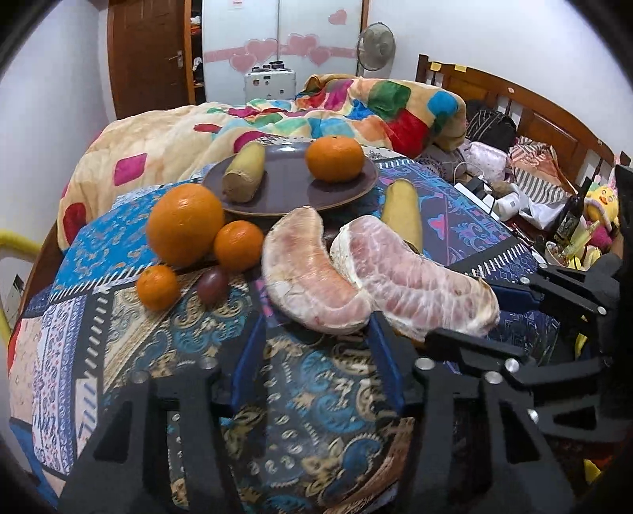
Q1. How far does the spot at pixel column 253, row 344 sit from the spot at pixel column 510, row 335?
a) 60.6cm
b) 17.0cm
c) 32.1cm
A1. b) 17.0cm

Q2. I'd like the distance from the camera to the spot at pixel column 510, row 219.
a) 58.3cm
b) 258.9cm
c) 122.9cm
d) 545.5cm
A2. a) 58.3cm

Q3. How far off is the spot at pixel column 253, row 344 from whoever took this picture?
a) 9.0cm
b) 5.9cm
c) 13.9cm
d) 21.3cm
A3. a) 9.0cm

Q4. Figure out the depth difference between the spot at pixel column 459, row 266 and the closer spot at pixel column 347, row 386
a) 14.6cm
b) 31.9cm
c) 3.0cm
d) 6.6cm
A4. d) 6.6cm

Q5. How far does the spot at pixel column 459, row 266 sit from the spot at pixel column 510, row 219?
a) 32.8cm
b) 127.6cm
c) 64.7cm
d) 16.6cm
A5. c) 64.7cm

